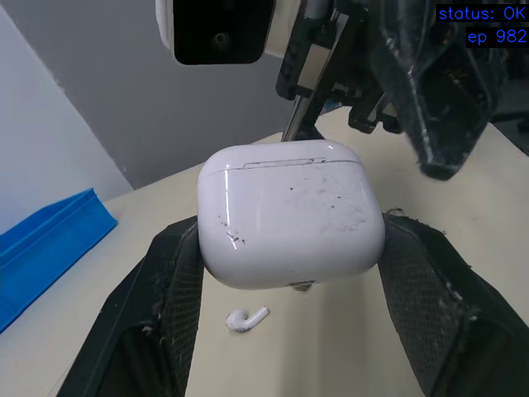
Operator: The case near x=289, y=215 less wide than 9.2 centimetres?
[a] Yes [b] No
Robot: a
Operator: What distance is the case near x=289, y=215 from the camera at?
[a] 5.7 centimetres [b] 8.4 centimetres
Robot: b
